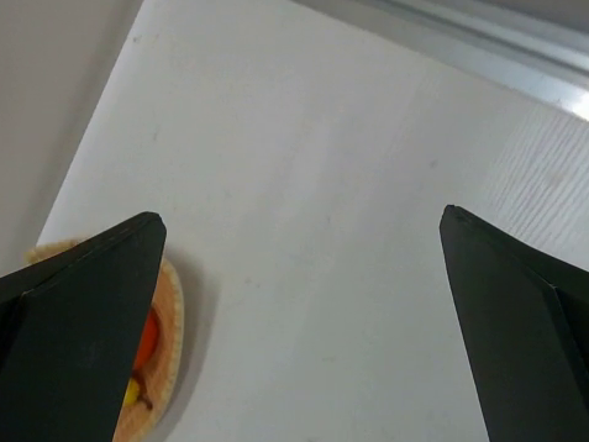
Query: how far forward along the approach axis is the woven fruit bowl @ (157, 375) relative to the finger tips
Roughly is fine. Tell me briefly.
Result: Roughly 5 centimetres ahead of the tips.
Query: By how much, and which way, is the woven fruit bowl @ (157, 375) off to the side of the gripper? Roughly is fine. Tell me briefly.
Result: Probably 14 centimetres left.
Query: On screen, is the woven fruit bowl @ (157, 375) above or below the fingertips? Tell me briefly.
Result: The woven fruit bowl @ (157, 375) appears below the fingertips in the photo.
